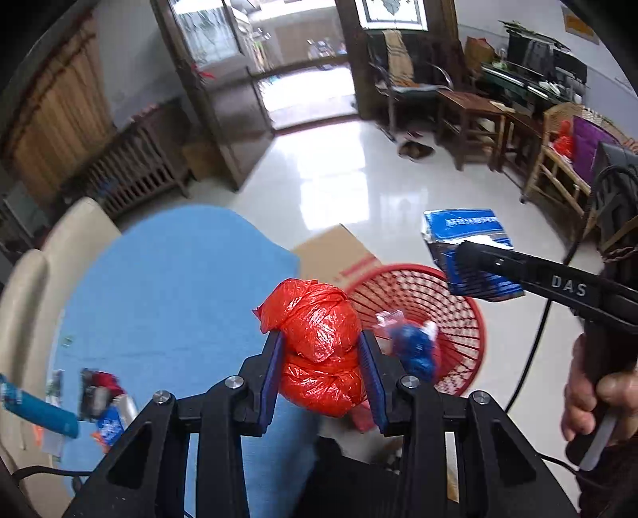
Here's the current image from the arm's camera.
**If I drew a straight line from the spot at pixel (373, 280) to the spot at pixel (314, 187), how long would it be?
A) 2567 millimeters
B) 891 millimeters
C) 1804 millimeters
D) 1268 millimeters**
D

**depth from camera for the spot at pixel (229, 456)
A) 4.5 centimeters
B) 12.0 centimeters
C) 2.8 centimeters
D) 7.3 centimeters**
A

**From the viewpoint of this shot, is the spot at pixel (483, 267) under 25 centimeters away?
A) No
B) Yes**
B

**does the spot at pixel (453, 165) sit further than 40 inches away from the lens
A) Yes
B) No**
A

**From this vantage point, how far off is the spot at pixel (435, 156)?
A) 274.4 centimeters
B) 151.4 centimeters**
B

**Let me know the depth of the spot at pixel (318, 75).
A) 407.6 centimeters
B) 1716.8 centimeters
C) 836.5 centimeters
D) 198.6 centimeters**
D

